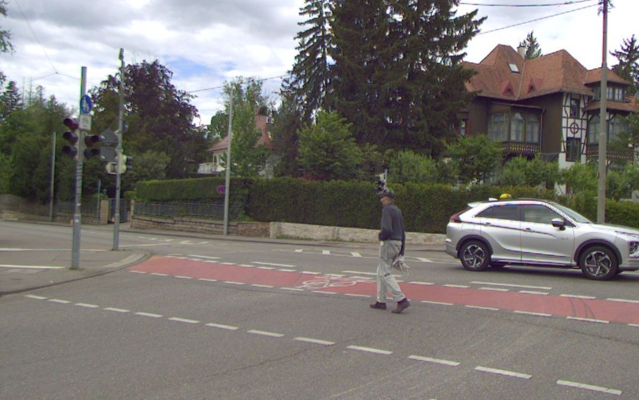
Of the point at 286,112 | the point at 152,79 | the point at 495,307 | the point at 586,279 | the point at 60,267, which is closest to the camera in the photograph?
the point at 495,307

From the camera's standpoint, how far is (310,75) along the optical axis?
191 ft

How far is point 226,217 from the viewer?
35.0 metres

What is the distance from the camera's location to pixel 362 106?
138 feet

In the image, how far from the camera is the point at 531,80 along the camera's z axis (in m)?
53.4

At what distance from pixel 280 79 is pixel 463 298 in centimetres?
5518

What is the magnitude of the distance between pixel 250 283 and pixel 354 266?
3.37m

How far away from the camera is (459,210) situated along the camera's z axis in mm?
14447

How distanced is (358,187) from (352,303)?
22332mm

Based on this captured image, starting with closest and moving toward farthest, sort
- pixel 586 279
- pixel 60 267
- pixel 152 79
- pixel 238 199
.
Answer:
1. pixel 586 279
2. pixel 60 267
3. pixel 238 199
4. pixel 152 79

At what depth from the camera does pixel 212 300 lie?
894cm

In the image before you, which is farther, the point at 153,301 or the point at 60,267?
the point at 60,267

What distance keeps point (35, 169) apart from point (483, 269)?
2310 inches

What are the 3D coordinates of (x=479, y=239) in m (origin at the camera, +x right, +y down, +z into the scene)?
(3.69, 0.89, 13.85)

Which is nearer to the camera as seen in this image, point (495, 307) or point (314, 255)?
point (495, 307)

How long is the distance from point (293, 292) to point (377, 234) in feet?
7.04

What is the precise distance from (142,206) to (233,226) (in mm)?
11364

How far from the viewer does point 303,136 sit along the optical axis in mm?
34190

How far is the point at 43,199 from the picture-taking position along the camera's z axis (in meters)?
60.6

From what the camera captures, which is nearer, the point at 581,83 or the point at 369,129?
the point at 369,129

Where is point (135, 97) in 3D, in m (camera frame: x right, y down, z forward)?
(-24.20, -12.91, 79.53)

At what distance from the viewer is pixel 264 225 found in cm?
3290

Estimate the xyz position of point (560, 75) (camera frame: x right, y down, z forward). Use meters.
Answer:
(20.58, -10.18, 51.20)
